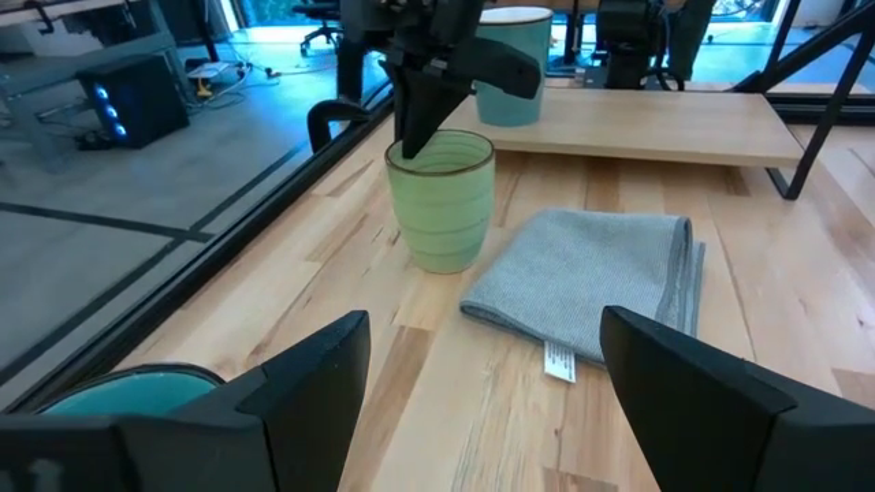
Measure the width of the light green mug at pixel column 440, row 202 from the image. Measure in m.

0.081 meters

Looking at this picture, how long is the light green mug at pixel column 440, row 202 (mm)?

121 millimeters

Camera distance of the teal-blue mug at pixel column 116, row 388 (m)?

0.203 meters

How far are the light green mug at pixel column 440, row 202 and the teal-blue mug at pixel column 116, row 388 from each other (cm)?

21.8 centimeters

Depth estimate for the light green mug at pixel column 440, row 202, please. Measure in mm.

326 millimeters

